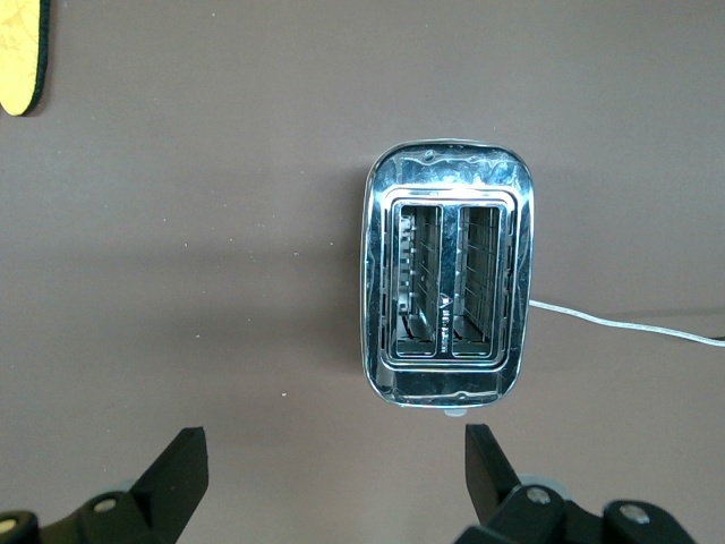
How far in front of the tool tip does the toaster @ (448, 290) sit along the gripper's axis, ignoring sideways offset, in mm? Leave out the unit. 239
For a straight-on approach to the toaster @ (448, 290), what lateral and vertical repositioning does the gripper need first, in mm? right by 89, then up by 17
